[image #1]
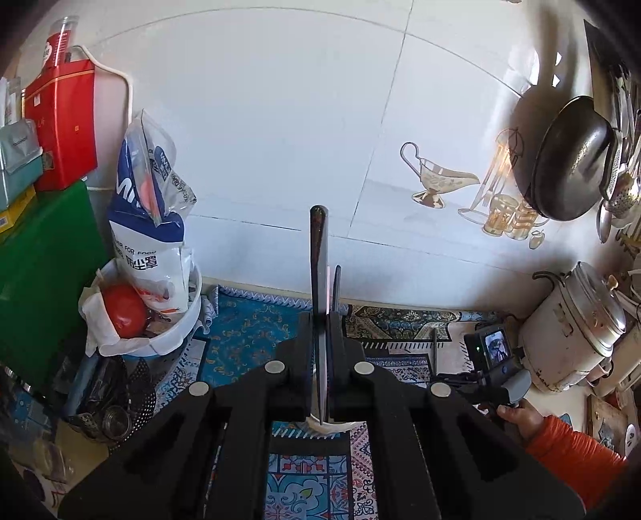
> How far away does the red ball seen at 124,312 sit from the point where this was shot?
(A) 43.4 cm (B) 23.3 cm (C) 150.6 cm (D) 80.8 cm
(B)
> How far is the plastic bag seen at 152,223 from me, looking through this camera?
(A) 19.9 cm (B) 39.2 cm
(A)
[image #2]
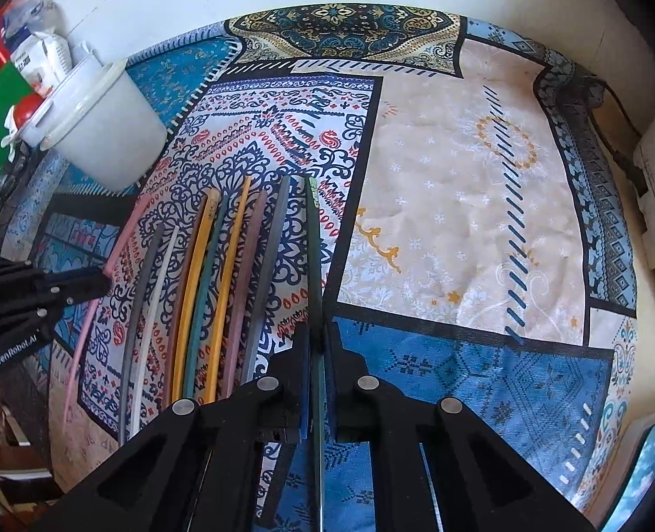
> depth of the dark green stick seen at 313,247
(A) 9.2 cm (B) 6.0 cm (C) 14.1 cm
(C)
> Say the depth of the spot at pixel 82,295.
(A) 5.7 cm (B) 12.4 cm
(B)
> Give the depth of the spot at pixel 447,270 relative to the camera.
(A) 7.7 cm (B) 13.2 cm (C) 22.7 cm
(B)
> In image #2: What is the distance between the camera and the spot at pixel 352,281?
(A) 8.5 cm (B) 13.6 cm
(B)
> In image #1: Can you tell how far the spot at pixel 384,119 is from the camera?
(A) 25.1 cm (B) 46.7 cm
(A)
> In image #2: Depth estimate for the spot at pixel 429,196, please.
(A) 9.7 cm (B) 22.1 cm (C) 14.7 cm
(C)
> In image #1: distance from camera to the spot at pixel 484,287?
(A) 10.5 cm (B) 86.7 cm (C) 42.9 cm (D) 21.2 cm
(C)
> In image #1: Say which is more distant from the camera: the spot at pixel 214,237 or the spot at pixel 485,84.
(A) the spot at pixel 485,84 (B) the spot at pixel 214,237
(B)
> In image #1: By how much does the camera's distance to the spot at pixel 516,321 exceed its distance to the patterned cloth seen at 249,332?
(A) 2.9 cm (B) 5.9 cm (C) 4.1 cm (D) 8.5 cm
(D)
